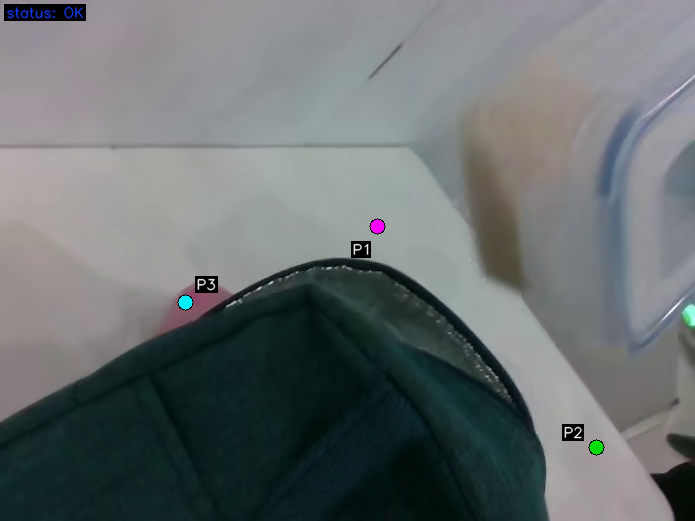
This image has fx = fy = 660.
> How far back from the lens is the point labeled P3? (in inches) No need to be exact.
16
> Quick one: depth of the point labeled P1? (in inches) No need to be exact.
28
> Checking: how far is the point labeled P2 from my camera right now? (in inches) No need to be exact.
31
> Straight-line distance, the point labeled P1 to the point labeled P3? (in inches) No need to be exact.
14
